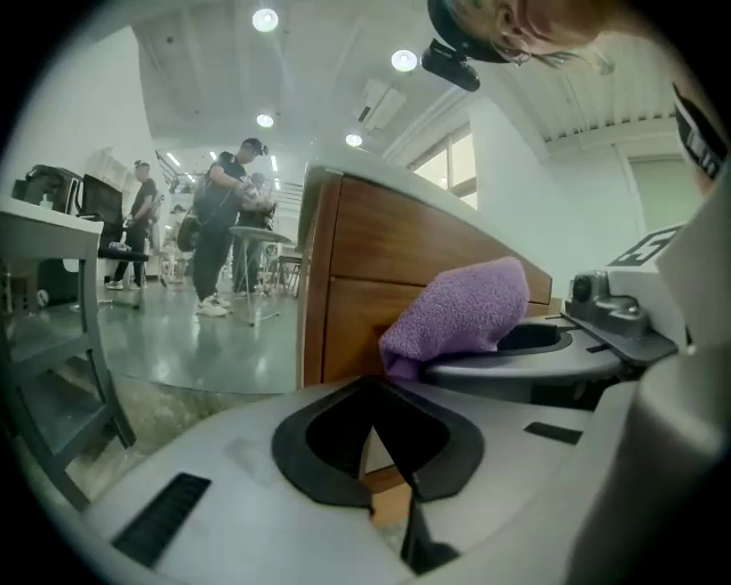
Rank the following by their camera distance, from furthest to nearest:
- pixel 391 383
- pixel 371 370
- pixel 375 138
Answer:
pixel 375 138 > pixel 371 370 > pixel 391 383

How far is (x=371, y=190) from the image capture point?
11.7cm

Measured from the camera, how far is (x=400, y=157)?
4455 mm

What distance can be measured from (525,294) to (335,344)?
4.95 inches

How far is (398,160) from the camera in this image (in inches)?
181.96

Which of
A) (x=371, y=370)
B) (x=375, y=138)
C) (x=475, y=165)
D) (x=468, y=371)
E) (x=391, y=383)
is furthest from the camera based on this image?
(x=375, y=138)

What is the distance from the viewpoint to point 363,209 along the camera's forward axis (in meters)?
0.117

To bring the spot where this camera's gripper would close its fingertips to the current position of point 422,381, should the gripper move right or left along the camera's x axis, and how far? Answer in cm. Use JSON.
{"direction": "right", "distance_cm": 2.3}

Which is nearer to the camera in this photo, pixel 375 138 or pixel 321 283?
pixel 321 283

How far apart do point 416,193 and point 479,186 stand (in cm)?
334.7

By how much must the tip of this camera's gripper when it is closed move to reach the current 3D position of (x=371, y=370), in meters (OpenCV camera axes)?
(-0.004, 0.013, 0.027)

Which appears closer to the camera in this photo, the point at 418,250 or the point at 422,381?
the point at 422,381

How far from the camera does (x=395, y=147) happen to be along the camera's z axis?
4.140 m

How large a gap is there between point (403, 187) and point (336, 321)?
0.119 meters

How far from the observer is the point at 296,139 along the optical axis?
146.77 inches

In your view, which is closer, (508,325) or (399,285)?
(508,325)

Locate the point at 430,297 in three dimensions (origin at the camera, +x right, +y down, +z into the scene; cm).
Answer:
(3.4, 0.3, 8.8)

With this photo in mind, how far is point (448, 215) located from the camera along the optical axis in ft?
0.493

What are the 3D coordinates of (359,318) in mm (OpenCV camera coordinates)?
(-6, 20, 127)

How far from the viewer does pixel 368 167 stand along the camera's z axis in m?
0.113

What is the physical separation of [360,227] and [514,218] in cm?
288.6

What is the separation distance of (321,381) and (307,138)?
19.621ft

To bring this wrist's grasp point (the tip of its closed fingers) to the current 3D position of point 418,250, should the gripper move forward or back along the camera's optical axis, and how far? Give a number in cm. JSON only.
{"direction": "forward", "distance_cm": 3.0}

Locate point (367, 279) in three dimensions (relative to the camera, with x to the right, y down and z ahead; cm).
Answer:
(0.0, -0.9, 12.5)

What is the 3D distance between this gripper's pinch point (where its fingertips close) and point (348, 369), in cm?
3.0

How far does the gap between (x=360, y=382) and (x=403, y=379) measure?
28 mm

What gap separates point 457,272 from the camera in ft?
0.301
